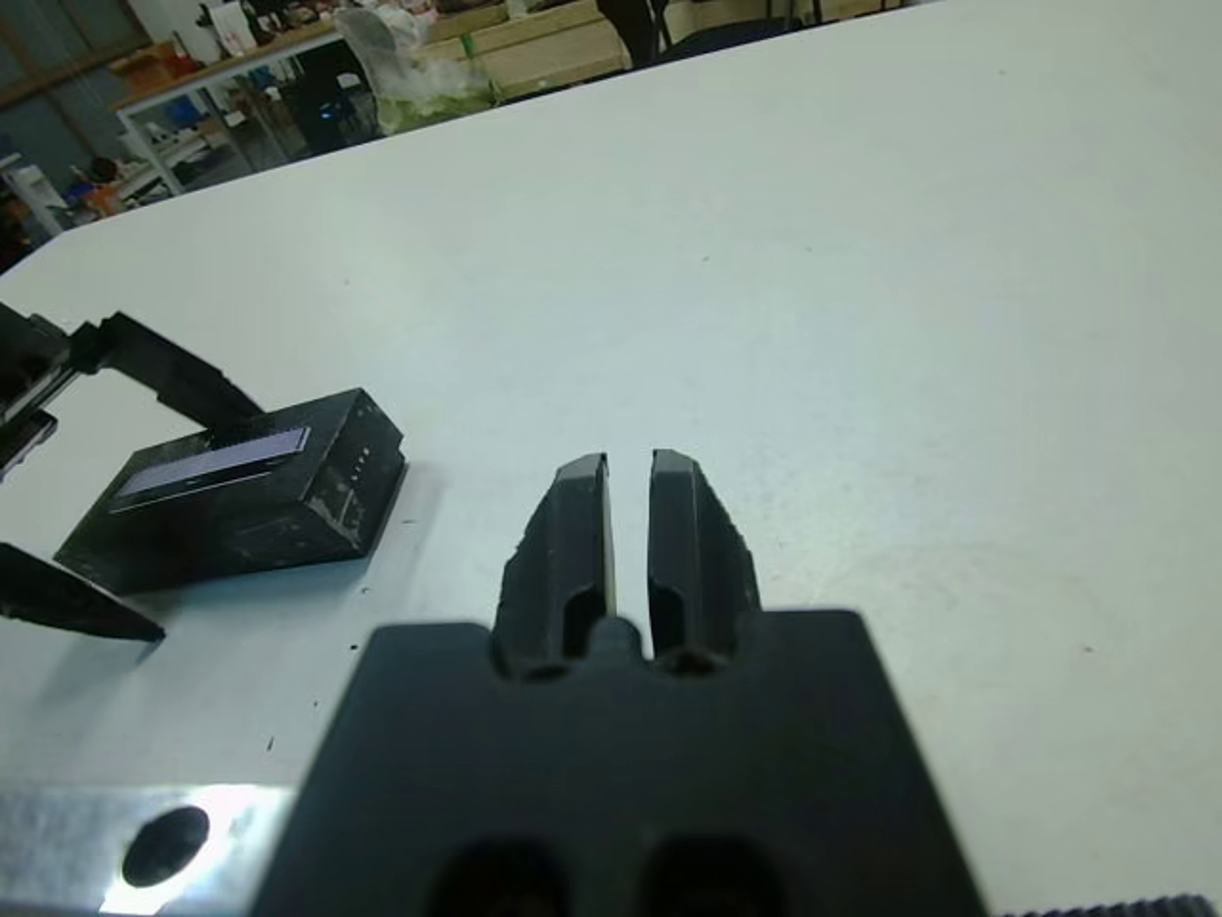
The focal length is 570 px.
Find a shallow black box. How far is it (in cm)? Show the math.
Pixel: (230, 526)
Opposite edges: (62, 544), (404, 461)
Size in pixels = √((404 − 62)² + (544 − 461)²) = 352 px
Actual size ≈ 12.3 cm
Distance from the camera = focal length × actual size / size in pixels = 570 × 12.3 / 352 = 19.9 cm
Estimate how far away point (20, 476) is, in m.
0.30
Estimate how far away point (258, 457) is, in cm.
19.5
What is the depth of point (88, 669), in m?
0.19
